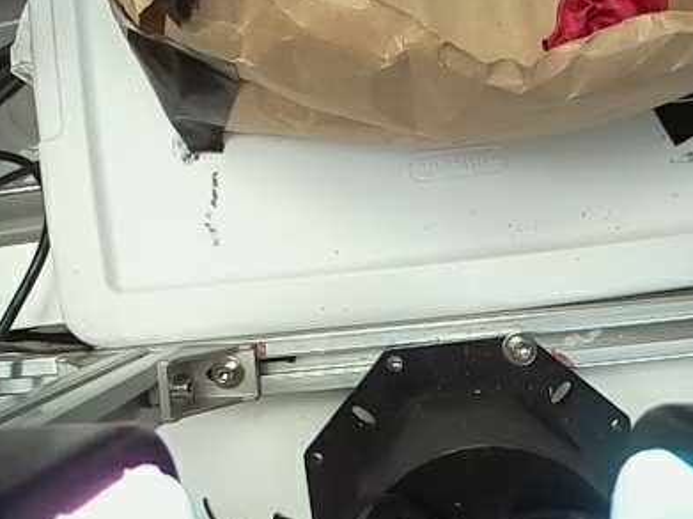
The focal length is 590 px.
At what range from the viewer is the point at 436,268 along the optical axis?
0.947ft

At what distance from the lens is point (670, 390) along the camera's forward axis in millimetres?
281

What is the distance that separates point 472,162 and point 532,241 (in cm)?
5.0

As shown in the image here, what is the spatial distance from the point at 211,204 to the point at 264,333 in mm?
71

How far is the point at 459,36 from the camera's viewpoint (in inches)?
11.22

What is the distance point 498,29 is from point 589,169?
83 mm

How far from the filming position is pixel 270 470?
302 millimetres

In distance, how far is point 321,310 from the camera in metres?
0.29

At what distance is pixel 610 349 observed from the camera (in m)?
0.28

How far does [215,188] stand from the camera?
299 mm

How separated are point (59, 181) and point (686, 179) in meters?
0.32

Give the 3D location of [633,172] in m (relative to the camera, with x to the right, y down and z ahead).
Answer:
(0.142, -0.043, 0.280)

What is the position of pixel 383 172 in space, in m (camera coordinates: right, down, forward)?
(0.018, -0.043, 0.291)

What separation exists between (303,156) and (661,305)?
0.19 m

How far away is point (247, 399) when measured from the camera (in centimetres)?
29.5

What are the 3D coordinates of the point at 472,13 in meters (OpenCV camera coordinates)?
(0.062, -0.123, 0.284)

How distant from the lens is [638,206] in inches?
11.01

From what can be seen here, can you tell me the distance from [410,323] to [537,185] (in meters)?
0.09
